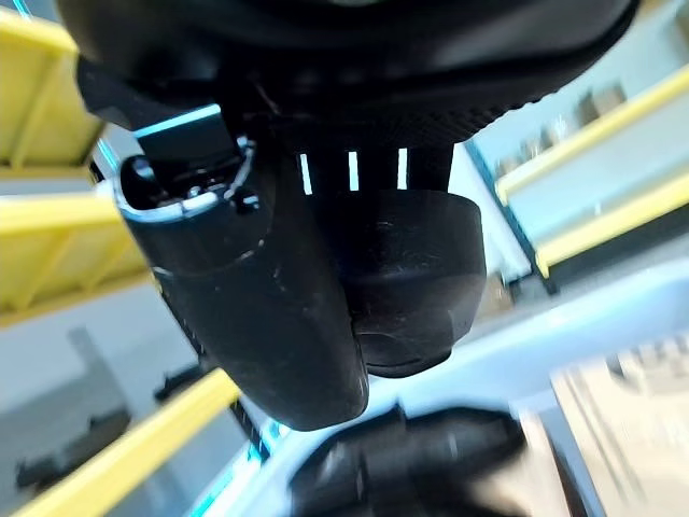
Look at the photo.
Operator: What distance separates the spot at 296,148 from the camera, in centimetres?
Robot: 6.6
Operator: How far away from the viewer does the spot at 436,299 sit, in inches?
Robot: 3.2
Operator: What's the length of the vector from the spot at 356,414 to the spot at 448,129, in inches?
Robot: 2.8
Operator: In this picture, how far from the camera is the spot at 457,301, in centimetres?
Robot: 8.6
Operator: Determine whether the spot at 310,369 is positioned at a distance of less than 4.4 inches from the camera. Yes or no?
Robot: Yes
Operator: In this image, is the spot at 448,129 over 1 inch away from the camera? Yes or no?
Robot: Yes
